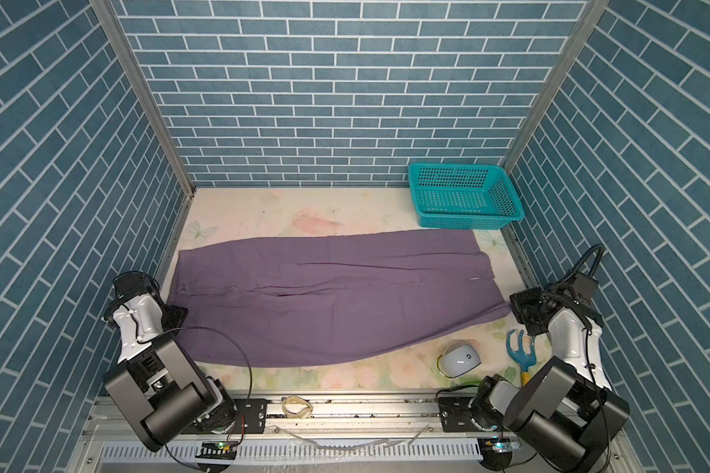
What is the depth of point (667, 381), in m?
0.630
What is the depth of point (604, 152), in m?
0.779
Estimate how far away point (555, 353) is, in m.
0.506
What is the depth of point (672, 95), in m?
0.620
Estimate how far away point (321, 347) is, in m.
0.851
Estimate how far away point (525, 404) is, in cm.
43.8
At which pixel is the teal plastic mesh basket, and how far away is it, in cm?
(442, 196), 121.7 cm
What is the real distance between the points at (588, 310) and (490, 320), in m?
0.273
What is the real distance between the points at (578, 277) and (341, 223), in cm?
67.6
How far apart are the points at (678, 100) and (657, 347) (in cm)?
49.2
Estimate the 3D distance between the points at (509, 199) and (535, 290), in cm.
42.3
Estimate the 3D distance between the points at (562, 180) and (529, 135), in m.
0.218
